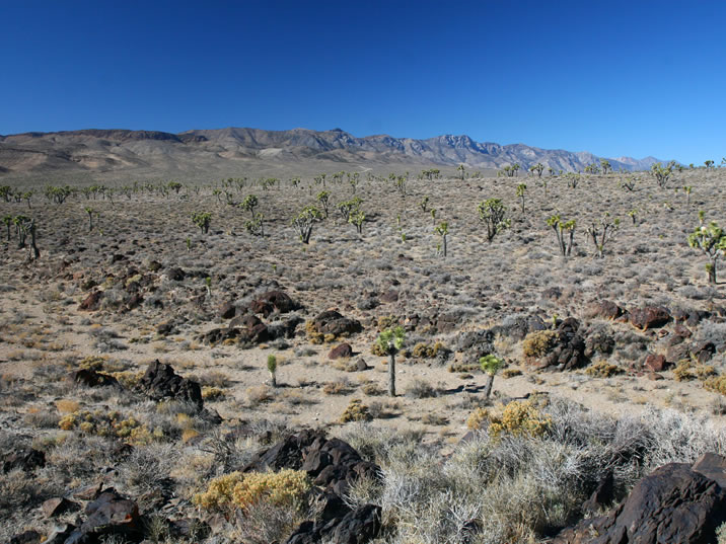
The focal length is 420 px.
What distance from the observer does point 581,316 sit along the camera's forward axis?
1856 centimetres

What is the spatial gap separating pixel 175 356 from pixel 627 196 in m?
52.8

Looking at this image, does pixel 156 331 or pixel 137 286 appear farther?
pixel 137 286

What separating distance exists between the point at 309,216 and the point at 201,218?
11779 mm

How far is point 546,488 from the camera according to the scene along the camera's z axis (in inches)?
226

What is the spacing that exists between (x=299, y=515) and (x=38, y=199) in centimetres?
9220

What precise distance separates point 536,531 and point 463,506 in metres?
0.93

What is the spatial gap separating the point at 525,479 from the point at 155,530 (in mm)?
5065

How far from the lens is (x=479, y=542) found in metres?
4.86

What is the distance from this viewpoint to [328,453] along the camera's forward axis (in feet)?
23.9

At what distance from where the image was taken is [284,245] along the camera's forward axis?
126 ft

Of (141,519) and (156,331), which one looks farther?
(156,331)

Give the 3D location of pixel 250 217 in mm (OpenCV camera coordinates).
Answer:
(-14093, -6869, 53207)

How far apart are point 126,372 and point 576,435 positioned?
14158mm

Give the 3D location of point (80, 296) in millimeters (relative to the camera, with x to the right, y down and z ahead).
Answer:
(-16523, 1425, 24702)

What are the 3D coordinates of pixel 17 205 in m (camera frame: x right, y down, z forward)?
(-53.18, -10.30, 64.97)

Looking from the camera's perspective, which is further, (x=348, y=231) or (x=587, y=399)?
(x=348, y=231)

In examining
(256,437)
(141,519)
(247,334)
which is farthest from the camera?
(247,334)

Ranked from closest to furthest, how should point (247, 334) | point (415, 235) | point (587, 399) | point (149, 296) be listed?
point (587, 399)
point (247, 334)
point (149, 296)
point (415, 235)

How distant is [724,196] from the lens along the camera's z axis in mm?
44793

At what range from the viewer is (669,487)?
470cm

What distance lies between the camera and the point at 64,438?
8796mm

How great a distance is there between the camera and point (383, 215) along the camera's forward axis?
52.6 meters
